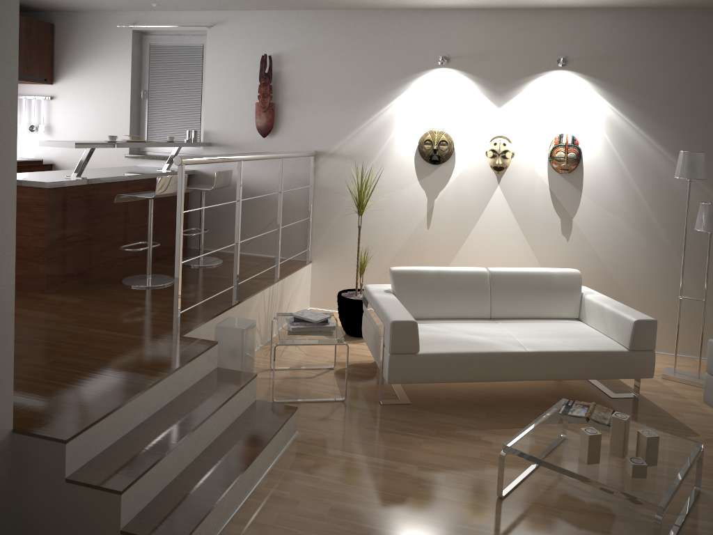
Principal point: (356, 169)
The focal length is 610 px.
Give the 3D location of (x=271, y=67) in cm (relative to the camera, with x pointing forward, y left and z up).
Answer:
(572, 80, 96)

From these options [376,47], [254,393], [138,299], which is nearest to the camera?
[254,393]

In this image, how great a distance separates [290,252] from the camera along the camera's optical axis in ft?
19.1

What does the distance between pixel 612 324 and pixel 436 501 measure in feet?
6.33

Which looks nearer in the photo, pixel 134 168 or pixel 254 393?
pixel 254 393

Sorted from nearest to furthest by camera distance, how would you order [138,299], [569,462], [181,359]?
[569,462], [181,359], [138,299]

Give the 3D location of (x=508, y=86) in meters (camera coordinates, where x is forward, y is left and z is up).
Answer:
(5.22, -1.30, 0.71)

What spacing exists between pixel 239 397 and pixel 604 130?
3.57 metres

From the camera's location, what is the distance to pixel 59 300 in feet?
13.6

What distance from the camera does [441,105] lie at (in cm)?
538

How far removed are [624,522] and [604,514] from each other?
9 cm

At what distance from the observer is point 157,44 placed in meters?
6.27

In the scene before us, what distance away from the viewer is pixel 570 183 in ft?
16.8

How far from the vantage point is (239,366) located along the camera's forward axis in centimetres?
366

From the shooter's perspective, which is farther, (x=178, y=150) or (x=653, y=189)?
(x=178, y=150)

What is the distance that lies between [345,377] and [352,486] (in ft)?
4.23

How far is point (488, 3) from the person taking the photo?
505 cm

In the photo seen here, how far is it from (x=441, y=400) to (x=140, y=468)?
205 cm

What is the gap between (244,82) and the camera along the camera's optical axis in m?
5.87

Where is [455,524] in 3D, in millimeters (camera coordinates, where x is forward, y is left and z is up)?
(2656, -432, -1543)

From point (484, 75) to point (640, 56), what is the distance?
4.09 ft

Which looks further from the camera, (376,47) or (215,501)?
(376,47)

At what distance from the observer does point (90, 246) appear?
4.66 meters
